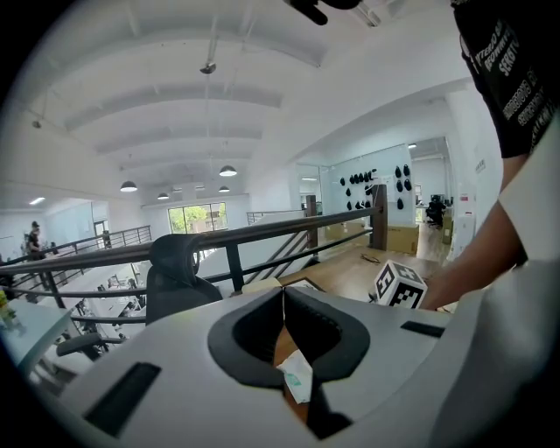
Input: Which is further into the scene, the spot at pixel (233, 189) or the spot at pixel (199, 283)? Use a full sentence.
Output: Seen from the camera, of the spot at pixel (233, 189) and the spot at pixel (199, 283) the further one is the spot at pixel (233, 189).
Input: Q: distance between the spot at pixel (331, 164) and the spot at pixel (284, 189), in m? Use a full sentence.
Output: The real-world distance between the spot at pixel (331, 164) and the spot at pixel (284, 189) is approximately 1.86 m.
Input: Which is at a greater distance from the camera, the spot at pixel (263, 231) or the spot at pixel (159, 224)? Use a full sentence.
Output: Comparing the spot at pixel (263, 231) with the spot at pixel (159, 224), the object at greater depth is the spot at pixel (159, 224).
